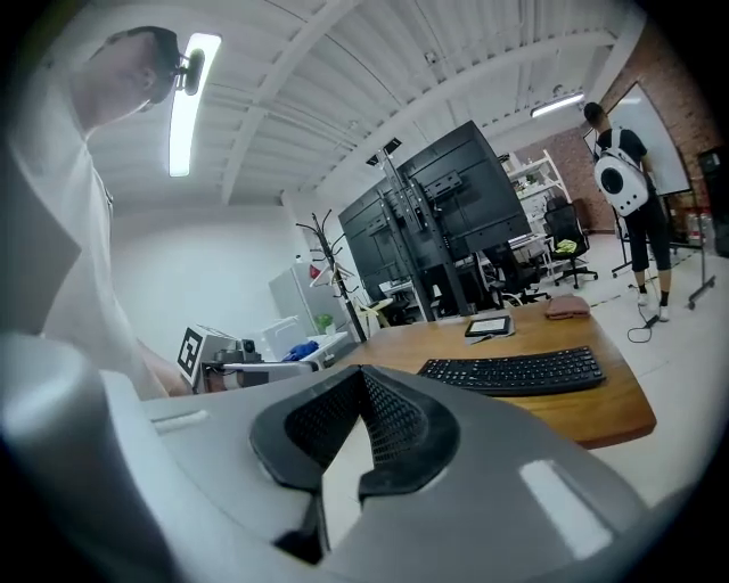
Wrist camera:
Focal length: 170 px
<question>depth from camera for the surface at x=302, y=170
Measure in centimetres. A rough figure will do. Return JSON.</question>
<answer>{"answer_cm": 215}</answer>
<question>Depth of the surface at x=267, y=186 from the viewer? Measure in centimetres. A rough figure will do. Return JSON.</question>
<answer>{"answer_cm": 212}</answer>
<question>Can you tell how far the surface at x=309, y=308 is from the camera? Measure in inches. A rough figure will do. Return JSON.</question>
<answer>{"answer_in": 66}</answer>
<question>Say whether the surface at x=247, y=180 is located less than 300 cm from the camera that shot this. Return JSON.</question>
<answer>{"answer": true}</answer>
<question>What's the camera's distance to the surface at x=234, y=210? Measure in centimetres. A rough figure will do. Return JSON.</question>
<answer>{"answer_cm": 188}</answer>
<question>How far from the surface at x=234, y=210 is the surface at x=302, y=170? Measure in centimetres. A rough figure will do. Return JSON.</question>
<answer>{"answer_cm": 112}</answer>
